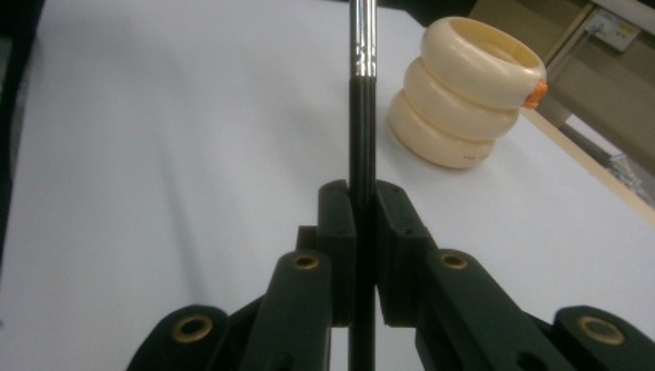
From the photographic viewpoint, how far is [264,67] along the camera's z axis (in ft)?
1.06

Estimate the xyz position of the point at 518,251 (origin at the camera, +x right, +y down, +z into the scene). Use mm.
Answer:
(147, 50, 256)

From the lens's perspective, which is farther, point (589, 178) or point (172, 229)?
point (589, 178)

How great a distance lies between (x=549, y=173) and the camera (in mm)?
346

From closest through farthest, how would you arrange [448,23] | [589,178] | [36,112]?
[36,112] < [448,23] < [589,178]

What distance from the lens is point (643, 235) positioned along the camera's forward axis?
1.054 feet

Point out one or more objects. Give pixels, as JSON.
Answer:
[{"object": "brush", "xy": [360, 116]}]

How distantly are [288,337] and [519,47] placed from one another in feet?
1.05

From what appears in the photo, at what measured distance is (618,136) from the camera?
1240mm

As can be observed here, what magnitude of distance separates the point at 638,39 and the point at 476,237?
137.9 cm

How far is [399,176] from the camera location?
0.897ft

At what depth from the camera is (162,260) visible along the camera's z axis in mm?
175

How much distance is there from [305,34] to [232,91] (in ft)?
0.52

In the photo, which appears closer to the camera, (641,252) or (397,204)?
(397,204)

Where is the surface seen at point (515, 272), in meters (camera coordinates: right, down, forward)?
(0.136, 0.062, 0.240)

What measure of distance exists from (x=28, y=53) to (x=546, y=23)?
161.0cm

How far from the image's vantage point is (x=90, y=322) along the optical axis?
148 millimetres

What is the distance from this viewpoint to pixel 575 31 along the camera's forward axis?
1.24 m
